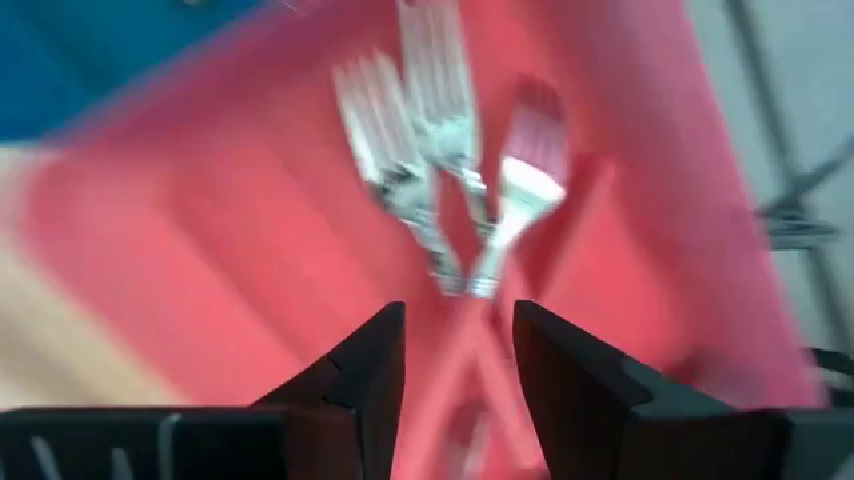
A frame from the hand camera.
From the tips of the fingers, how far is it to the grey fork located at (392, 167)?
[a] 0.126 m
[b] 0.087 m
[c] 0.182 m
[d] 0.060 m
[b] 0.087 m
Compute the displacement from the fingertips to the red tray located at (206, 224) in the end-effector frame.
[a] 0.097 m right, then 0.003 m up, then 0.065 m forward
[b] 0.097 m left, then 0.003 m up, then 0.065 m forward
[b] 0.097 m left, then 0.003 m up, then 0.065 m forward
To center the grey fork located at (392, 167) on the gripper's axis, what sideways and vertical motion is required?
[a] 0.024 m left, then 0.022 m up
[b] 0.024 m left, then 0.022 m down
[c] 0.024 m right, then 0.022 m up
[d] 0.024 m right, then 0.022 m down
[a] 0.024 m left, then 0.022 m up
